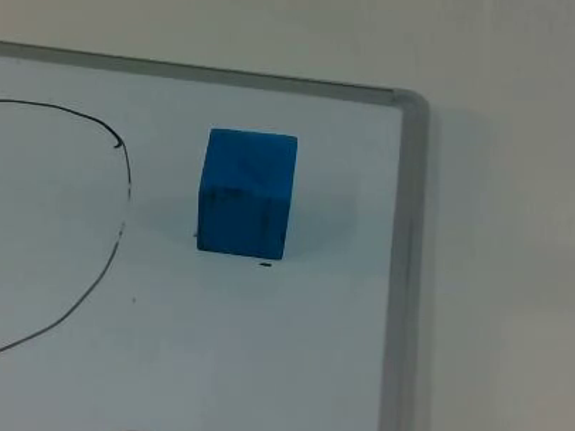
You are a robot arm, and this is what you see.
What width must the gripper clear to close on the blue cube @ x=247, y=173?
From the image, the width of the blue cube @ x=247, y=173 is estimated at 0.048 m.

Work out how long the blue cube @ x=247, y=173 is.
The overall length of the blue cube @ x=247, y=173 works out to 0.067 m.

